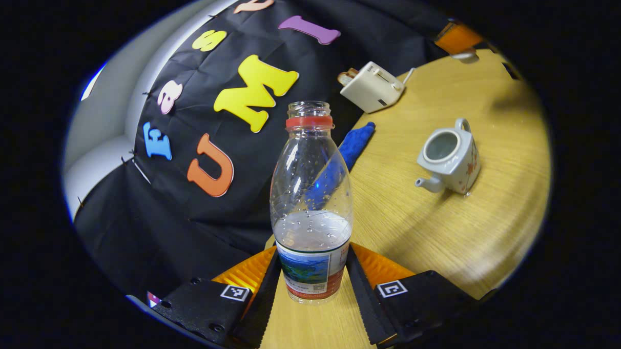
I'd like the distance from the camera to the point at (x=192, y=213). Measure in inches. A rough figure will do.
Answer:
About 27 inches from the camera.
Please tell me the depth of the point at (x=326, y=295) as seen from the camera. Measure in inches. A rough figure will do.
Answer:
5 inches.
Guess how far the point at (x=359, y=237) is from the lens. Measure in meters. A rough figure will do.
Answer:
Roughly 0.25 meters from the viewpoint.
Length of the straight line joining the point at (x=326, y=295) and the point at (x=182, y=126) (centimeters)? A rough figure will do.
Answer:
About 89 centimeters apart.
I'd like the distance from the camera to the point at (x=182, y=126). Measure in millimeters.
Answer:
588 millimeters from the camera.
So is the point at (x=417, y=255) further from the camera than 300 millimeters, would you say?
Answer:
no
